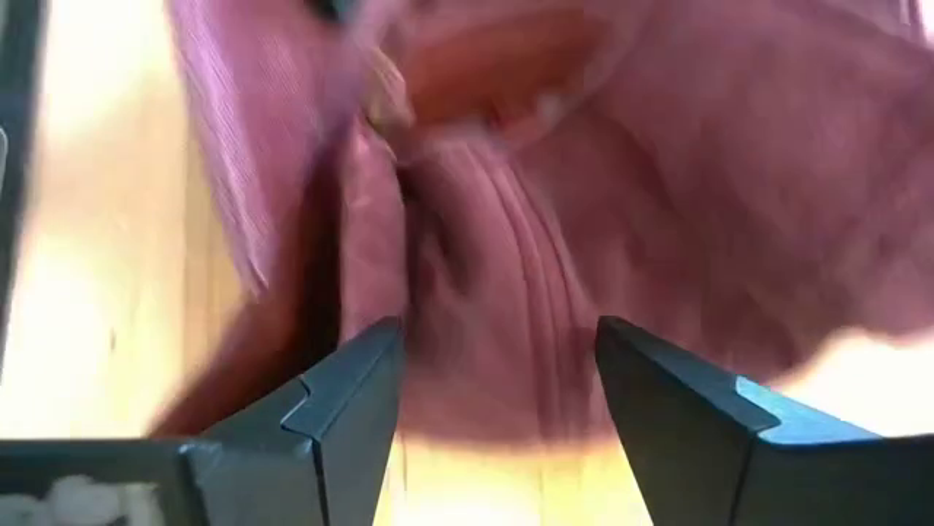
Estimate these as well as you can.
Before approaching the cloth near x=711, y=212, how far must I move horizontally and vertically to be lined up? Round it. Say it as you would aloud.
five centimetres right, two centimetres up
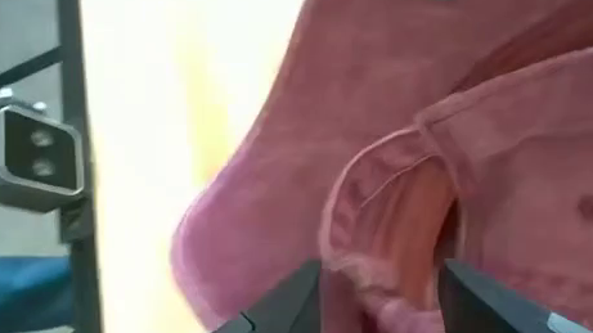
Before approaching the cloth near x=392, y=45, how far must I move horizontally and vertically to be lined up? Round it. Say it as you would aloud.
one centimetre right, six centimetres up
